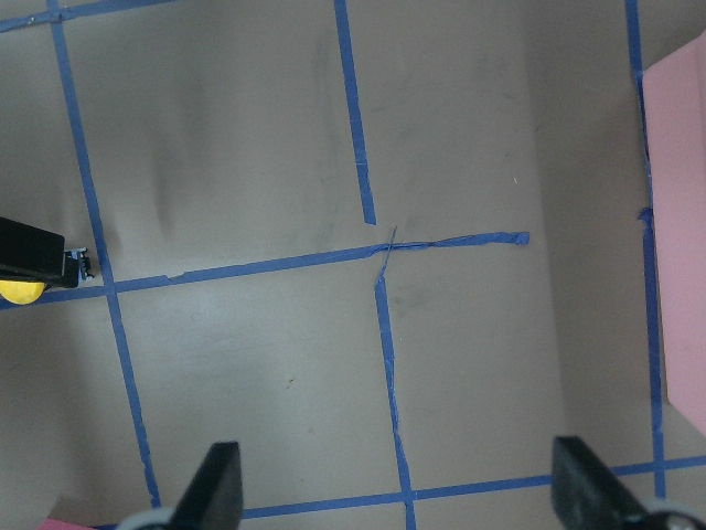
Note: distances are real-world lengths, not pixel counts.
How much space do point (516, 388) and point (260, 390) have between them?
0.235 meters

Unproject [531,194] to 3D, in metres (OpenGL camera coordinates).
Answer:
(0.152, 0.062, -0.440)

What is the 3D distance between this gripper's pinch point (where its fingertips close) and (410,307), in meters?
0.301

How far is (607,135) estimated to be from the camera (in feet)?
1.413

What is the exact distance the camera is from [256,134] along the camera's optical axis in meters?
0.440

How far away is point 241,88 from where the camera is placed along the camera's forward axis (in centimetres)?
43.5

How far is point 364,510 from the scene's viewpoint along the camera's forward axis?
0.490 meters

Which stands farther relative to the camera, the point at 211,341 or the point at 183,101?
the point at 211,341

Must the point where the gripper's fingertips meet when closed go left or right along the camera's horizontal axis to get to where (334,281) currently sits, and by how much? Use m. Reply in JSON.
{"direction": "left", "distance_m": 0.030}

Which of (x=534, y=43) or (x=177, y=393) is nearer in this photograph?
(x=534, y=43)

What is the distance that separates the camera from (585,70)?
0.423 meters

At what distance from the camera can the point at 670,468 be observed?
473mm

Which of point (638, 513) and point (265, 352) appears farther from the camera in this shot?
point (265, 352)

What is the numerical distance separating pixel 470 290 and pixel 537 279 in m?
0.059

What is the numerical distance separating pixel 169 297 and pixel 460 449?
0.993ft

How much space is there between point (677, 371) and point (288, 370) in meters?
0.338

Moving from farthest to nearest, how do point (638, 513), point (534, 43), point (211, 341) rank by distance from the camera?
point (211, 341) → point (534, 43) → point (638, 513)

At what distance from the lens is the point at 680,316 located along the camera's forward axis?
0.416m

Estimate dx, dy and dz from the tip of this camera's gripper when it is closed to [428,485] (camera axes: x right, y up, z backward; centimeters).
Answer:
(5.8, -14.8, -32.3)

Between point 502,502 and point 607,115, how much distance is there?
0.362 m

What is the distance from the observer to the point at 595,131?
0.431m

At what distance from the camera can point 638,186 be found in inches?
17.17

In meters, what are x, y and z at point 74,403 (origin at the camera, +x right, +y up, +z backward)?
(-0.265, -0.129, -0.483)

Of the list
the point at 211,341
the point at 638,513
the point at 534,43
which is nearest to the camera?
the point at 638,513

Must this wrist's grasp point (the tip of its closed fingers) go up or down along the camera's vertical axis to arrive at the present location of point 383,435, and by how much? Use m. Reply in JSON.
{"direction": "down", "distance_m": 0.099}

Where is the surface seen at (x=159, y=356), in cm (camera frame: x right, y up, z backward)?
(-18.0, -8.2, -47.3)

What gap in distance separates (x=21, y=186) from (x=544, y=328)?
48.2 cm
